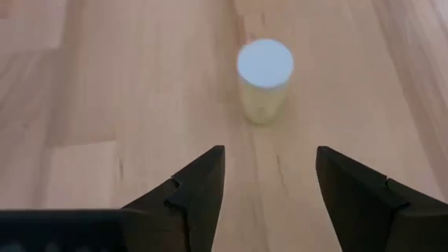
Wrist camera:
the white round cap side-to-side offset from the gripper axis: 0.004 m to the left
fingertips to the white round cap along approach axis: 0.032 m
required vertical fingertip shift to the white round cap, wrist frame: 0.037 m up
